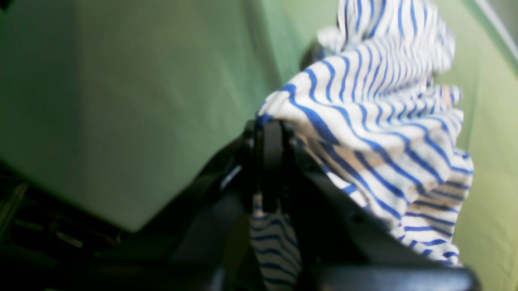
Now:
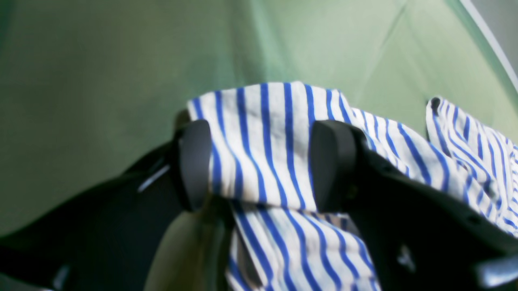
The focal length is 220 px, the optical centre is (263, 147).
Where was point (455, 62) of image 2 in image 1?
[450, 21]
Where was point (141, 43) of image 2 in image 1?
[191, 27]
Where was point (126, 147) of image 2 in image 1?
[192, 101]
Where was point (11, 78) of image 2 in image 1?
[113, 58]
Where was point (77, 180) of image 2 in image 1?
[165, 123]
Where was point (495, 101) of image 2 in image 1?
[491, 54]
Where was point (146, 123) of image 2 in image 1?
[202, 84]
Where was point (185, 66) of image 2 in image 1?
[223, 42]
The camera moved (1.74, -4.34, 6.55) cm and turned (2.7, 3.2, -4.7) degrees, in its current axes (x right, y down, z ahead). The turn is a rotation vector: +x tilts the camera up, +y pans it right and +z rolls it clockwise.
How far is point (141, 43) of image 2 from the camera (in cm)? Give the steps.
Same point in image 1: (191, 27)
Lens distortion: small
Corrected for the turn = (191, 27) rotated by (-2.7, -3.2, 4.7) degrees = (189, 32)
Parallax in x = 189 − 141 = 48 px
Pixels from centre = 189 − 263 = -74 px
Depth = (focal length × move right − pixels from centre × move ahead) / parallax = (220 × 1.74 − (-74) × 6.55) / 48 = (382.8 − (-484.7)) / 48 = 867.5 / 48 = 18.1 cm
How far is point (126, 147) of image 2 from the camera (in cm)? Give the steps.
Same point in image 1: (192, 101)
Lens distortion: small
Corrected for the turn = (192, 101) rotated by (-2.7, -3.2, 4.7) degrees = (183, 105)
Parallax in x = 183 − 126 = 57 px
Pixels from centre = 183 − 263 = -80 px
Depth = (focal length × move right − pixels from centre × move ahead) / parallax = (220 × 1.74 − (-80) × 6.55) / 57 = (382.8 − (-524)) / 57 = 906.8 / 57 = 15.9 cm
